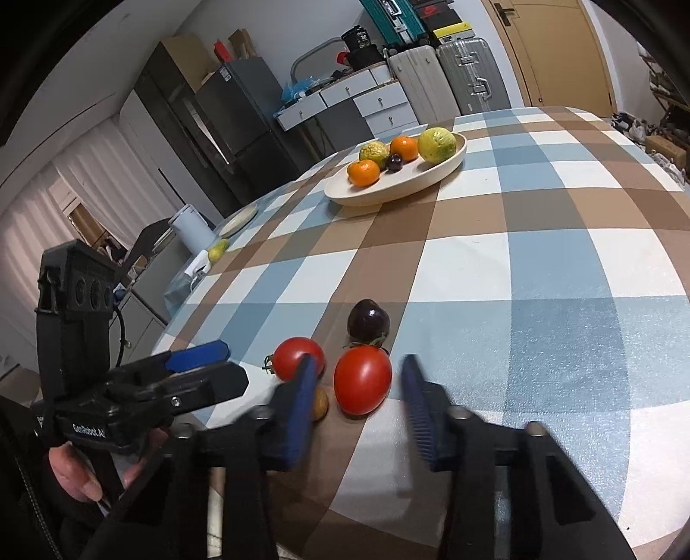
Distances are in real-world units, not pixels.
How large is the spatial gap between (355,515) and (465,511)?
0.244ft

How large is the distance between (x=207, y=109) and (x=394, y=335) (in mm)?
2665

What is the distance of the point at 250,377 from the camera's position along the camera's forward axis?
18.8cm

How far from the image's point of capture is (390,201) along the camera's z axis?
0.28 metres

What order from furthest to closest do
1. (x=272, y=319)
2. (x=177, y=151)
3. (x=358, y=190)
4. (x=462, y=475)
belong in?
(x=177, y=151) → (x=358, y=190) → (x=272, y=319) → (x=462, y=475)

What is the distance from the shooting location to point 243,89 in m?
1.47

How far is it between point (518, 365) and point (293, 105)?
212.8 centimetres

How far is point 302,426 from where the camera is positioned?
8.5 cm

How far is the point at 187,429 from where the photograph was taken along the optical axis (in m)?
0.07

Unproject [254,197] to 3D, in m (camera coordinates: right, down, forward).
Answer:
(-1.049, -1.028, 2.418)

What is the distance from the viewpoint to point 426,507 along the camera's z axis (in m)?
0.08

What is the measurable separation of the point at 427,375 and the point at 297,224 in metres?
0.30

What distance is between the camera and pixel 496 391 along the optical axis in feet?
0.34

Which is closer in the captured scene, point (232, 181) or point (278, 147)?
point (278, 147)

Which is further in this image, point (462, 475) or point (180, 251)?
point (180, 251)

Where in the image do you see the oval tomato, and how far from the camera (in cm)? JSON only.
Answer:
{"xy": [363, 379], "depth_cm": 11.7}

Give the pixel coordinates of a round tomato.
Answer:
(293, 362)

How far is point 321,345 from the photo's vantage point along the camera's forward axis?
178 millimetres

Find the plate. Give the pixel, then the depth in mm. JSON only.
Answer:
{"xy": [448, 166], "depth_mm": 235}

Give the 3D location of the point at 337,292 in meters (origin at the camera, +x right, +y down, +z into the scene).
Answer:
(-0.015, -0.004, 0.210)
